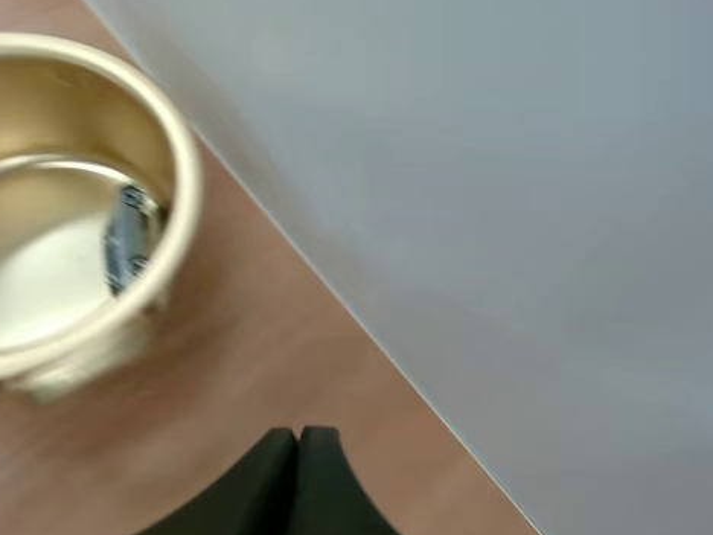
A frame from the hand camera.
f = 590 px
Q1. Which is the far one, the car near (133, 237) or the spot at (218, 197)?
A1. the spot at (218, 197)

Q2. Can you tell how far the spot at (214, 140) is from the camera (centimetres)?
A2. 34.0 centimetres

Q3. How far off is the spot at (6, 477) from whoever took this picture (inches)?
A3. 10.4 inches

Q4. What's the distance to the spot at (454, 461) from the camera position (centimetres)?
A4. 29.1 centimetres

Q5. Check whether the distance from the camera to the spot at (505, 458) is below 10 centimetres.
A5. no

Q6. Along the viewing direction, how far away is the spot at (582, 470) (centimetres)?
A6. 21.6 centimetres

